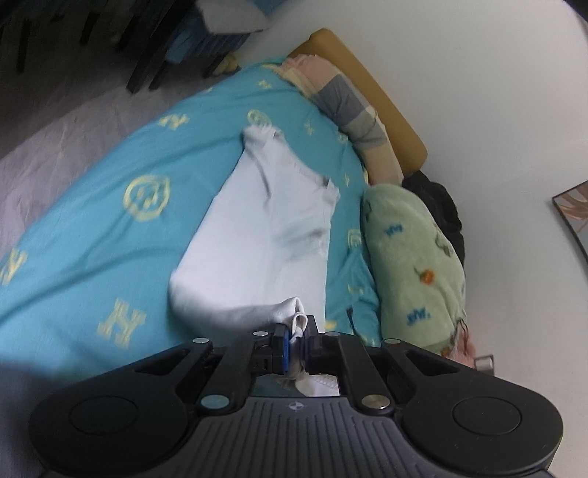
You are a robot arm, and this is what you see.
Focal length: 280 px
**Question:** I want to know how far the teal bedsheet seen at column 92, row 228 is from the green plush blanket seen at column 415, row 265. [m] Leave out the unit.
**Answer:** 0.723

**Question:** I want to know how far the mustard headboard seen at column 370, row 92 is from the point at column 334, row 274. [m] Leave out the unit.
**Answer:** 1.023

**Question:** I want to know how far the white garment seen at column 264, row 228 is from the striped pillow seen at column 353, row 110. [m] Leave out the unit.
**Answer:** 0.730

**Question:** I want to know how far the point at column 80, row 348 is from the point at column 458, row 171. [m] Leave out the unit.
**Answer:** 1.730

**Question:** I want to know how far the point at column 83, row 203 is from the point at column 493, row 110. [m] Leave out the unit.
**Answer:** 1.677

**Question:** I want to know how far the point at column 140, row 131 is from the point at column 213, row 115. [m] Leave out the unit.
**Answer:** 0.172

